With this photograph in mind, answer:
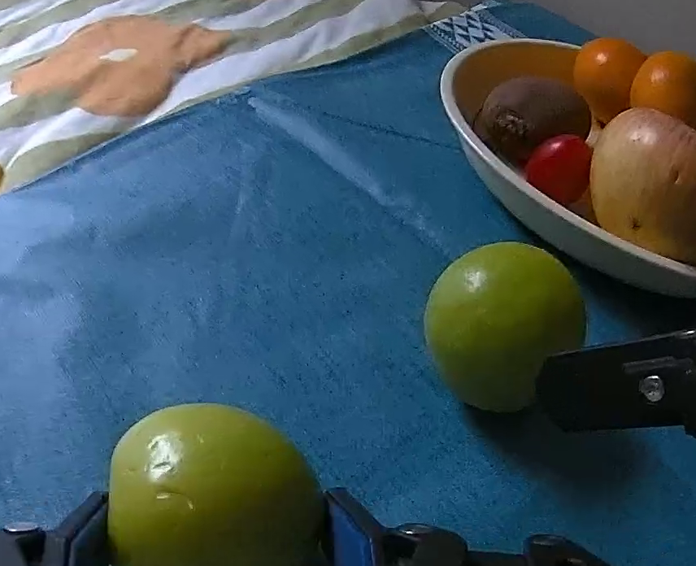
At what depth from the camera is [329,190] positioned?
277 mm

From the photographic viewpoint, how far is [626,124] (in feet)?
0.738

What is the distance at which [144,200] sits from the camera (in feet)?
0.865

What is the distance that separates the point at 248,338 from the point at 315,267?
44mm

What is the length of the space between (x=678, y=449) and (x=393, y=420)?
0.367ft

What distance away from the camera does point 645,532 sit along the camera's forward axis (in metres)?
0.175

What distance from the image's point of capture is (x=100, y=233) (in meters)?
0.248

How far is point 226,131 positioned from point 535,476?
0.221 meters

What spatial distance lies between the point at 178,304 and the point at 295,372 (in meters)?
0.054

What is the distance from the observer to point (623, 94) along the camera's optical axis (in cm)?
30.3

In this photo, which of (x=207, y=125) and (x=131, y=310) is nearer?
(x=131, y=310)

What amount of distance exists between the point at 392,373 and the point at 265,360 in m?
0.045

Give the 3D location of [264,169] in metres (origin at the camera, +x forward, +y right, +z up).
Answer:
(0.284, -0.038, 0.054)

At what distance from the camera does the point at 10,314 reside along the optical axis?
0.213m

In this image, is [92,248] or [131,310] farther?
[92,248]

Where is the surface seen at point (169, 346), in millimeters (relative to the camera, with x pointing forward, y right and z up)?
(210, -64, -23)

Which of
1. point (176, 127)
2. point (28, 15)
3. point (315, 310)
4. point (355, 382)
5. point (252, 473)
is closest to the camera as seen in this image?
point (252, 473)

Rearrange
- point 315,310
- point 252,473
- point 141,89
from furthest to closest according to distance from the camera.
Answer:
1. point 141,89
2. point 315,310
3. point 252,473

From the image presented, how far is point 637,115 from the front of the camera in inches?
8.89

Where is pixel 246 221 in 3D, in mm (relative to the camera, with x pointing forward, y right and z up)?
(258, -43, 27)

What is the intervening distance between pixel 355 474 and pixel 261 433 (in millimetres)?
60

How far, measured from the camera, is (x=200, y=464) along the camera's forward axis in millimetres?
121
